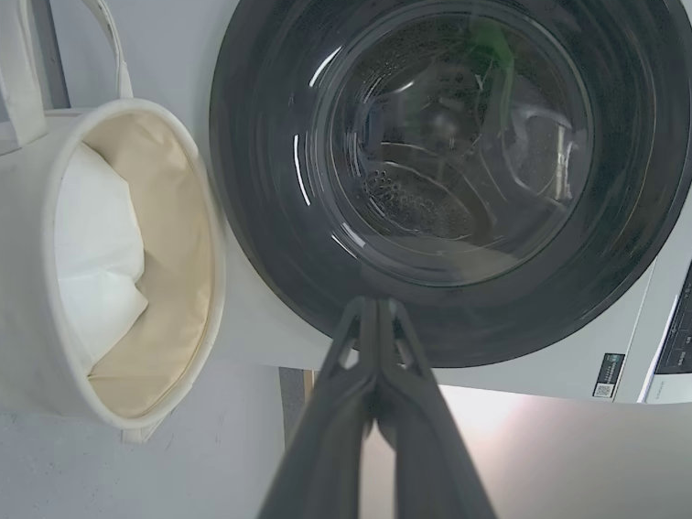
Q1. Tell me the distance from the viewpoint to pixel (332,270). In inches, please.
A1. About 20.9 inches

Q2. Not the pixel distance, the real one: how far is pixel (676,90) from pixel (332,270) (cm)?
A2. About 38.3 centimetres

